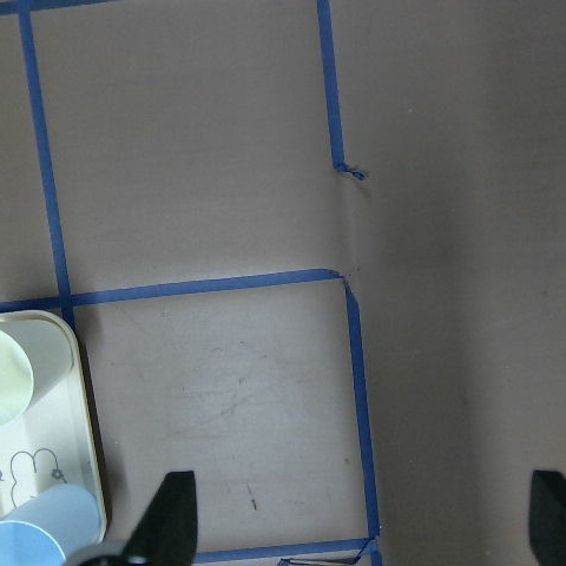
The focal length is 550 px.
fingertip distance (the cup at (57, 524)): 36.1 cm
